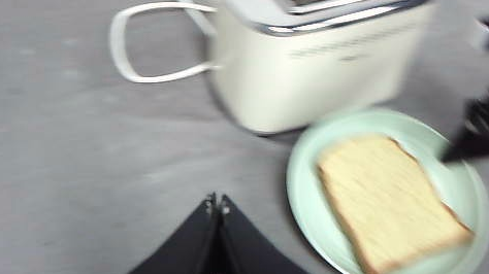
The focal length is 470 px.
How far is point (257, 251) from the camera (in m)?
0.096
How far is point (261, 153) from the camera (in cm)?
58.8
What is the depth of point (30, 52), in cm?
70.5
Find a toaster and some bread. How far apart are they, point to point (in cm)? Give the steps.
Toaster: pixel (302, 53), depth ≈ 49.9 cm
Bread: pixel (393, 217), depth ≈ 50.6 cm
Difference in the image plane ≈ 20.3 cm
Depth difference = 50.6 - 49.9 = 0.7 cm
Straight-line distance = sqrt(difference in the image plane^2 + depth difference^2) = sqrt(20.3^2 + 0.7^2) = 20.3 cm
